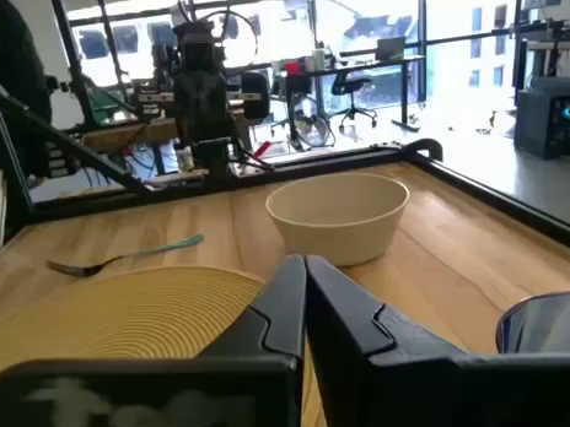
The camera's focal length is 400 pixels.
estimated depth of the surface at (452, 281):
41 cm
how much farther the surface at (511, 128) is than the surface at (106, 183):
305 cm
the surface at (105, 30) distance to camera:
368 cm
the surface at (550, 21) distance from lens:
346 cm
viewer distance to the surface at (528, 91):
323 cm
estimated depth of the surface at (568, 114):
305 cm
measured distance the surface at (568, 114) to the surface at (105, 30):
402 cm
est. distance the surface at (550, 21) to the surface at (106, 183):
407 cm
